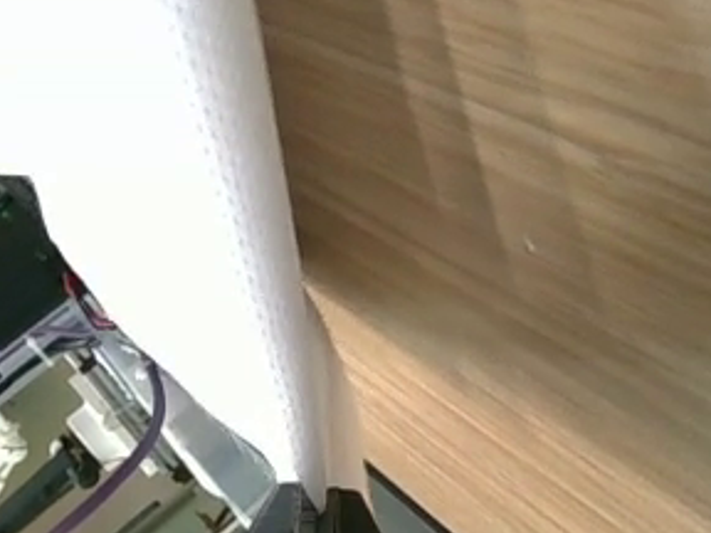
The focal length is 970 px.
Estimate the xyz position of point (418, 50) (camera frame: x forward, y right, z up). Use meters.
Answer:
(0.112, 0.007, 0.024)

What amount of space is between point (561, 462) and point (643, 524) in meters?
0.017

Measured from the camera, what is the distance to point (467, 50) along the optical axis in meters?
0.104

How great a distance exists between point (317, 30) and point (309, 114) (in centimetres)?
2.2

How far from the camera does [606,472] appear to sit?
0.147 m

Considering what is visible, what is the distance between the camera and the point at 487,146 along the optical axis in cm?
11.3

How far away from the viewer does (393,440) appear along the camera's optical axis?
0.810 ft

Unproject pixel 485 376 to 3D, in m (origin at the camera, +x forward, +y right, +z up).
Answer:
(0.162, 0.022, -0.019)

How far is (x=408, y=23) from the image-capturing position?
0.359 feet

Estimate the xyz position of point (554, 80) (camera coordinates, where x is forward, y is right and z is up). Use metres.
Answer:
(0.095, 0.019, 0.017)

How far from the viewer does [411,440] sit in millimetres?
232

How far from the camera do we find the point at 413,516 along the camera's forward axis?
285 millimetres

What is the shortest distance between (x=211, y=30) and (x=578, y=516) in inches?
4.28

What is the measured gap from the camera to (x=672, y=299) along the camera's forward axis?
0.335 feet

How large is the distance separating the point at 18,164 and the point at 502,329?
0.175 m

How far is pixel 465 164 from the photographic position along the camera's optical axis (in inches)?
4.72

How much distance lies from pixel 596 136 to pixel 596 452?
2.57 inches
